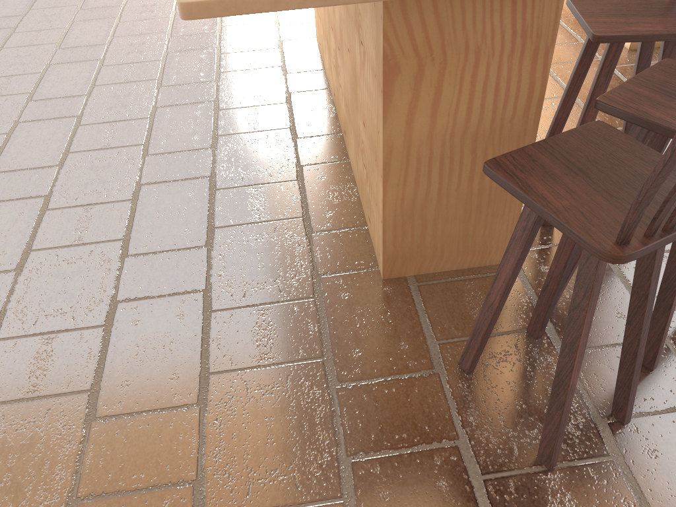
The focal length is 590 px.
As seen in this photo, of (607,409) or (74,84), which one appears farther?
(74,84)

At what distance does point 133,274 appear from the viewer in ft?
8.10

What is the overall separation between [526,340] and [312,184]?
1295mm

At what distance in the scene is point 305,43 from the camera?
4167mm

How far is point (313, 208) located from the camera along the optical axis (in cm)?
275

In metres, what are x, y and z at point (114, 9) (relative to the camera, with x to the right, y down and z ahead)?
(-1.86, -2.03, 4.88)

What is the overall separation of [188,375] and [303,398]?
1.40ft

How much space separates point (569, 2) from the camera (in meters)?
2.23

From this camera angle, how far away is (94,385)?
2057mm

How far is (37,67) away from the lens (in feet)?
13.4

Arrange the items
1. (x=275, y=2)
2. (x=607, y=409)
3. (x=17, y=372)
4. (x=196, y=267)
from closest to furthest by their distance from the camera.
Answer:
(x=275, y=2), (x=607, y=409), (x=17, y=372), (x=196, y=267)

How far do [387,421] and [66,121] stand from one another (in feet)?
8.97

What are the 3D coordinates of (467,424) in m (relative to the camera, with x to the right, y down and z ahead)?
(0.41, 0.55, 1.87)

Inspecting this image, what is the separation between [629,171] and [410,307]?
104cm

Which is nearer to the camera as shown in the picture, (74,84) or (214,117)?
(214,117)

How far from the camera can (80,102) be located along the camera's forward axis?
3.66 m

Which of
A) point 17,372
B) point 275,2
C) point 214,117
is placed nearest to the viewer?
point 275,2

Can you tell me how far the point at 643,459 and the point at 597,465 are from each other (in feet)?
0.46

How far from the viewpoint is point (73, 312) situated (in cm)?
232

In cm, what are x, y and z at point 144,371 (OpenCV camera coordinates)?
(-69, 42, 209)

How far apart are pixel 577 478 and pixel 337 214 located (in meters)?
1.47

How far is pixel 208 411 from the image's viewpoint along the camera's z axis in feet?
6.41

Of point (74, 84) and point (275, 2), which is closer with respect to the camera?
point (275, 2)
